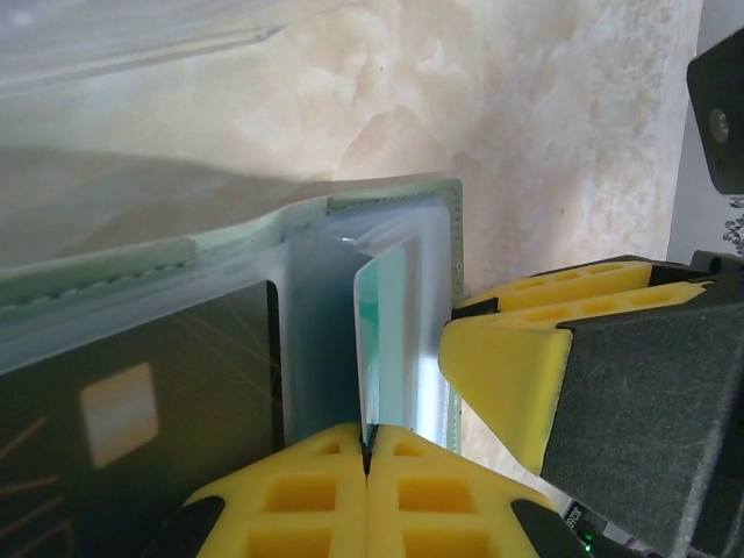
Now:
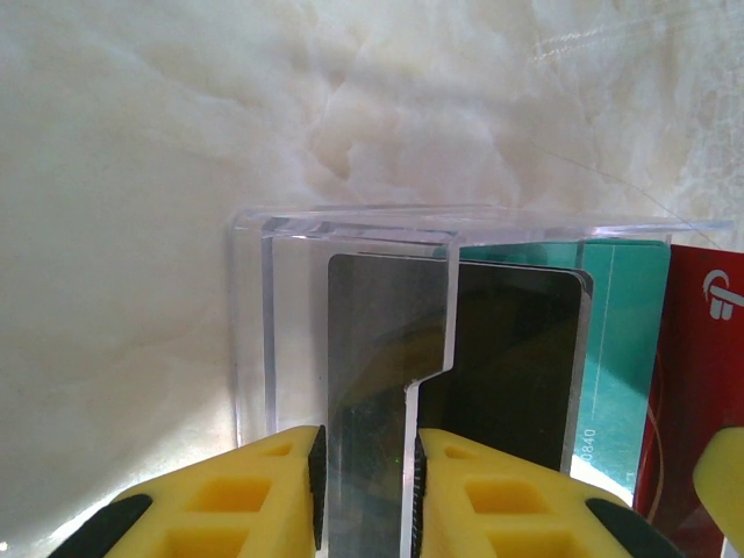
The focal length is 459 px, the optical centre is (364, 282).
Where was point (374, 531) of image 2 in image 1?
out of view
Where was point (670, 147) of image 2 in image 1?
out of view
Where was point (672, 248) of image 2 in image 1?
moved
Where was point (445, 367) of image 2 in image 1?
moved
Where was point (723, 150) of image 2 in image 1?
out of view
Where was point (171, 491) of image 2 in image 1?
on the gripper
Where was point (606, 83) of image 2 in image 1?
out of view
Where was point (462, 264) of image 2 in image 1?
moved
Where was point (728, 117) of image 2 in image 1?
out of view
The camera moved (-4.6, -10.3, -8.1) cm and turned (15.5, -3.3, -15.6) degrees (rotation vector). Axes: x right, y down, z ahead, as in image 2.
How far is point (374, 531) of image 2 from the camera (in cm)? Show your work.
In image 1: out of view, so can't triangulate
Estimated depth ≈ 9.2 cm
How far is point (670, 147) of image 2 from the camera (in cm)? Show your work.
In image 1: out of view, so can't triangulate
Estimated depth ≈ 25.8 cm
